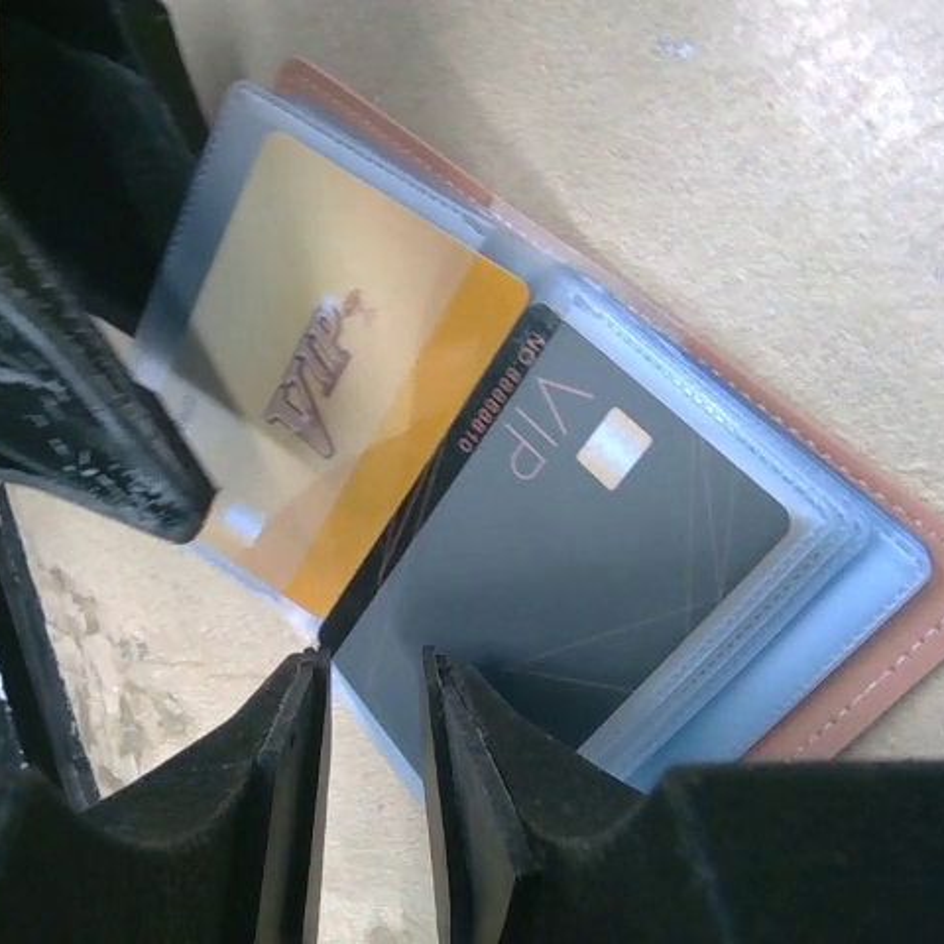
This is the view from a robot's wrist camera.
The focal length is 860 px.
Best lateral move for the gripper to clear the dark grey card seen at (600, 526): left.
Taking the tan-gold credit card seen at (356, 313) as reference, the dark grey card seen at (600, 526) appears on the right side in the photo.
